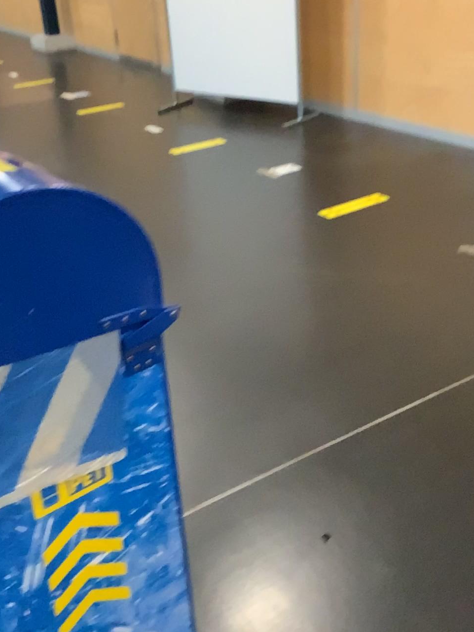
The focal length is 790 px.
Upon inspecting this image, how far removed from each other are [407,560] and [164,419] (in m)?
0.90

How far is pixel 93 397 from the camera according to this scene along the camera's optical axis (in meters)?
1.15

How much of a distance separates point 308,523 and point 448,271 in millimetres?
1577

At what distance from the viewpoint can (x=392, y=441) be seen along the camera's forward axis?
229 cm

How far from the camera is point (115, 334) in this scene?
1.14 m

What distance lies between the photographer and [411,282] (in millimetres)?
3175

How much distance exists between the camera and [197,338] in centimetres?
285

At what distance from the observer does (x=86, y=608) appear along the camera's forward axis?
1.28 metres

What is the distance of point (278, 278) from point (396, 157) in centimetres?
158

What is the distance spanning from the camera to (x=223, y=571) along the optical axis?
6.19 feet

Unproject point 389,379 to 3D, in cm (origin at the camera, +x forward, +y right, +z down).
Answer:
(257, 49, 20)

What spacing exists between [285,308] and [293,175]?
58.7 inches

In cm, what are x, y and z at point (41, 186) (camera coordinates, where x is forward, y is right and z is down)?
(105, -26, -17)

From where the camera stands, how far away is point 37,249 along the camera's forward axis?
1.00 m

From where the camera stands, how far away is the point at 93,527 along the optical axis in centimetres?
125

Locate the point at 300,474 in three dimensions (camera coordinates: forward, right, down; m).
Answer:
(2.19, 0.17, 0.43)

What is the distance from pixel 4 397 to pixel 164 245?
2.65 metres
